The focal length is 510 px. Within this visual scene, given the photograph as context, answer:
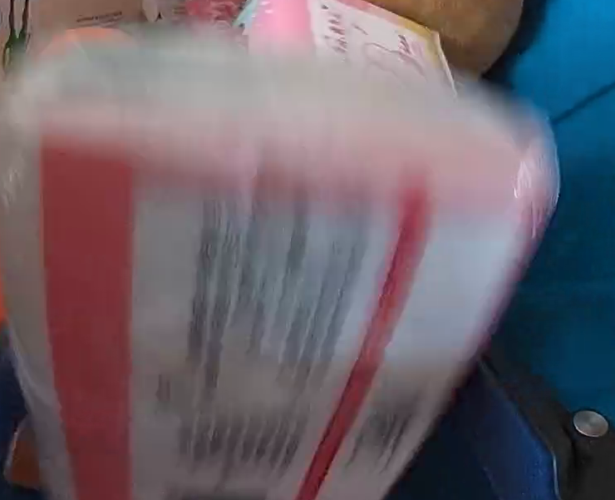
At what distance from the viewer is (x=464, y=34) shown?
0.581 ft

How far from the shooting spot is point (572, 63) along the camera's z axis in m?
0.173

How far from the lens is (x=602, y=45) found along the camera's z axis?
0.520 ft

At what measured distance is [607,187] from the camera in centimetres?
15.4

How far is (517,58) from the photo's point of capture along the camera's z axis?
0.203 meters

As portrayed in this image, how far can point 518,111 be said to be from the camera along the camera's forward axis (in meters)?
0.200

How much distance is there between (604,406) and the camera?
139mm

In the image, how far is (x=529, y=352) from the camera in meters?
0.175

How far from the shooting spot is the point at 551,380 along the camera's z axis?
0.532ft
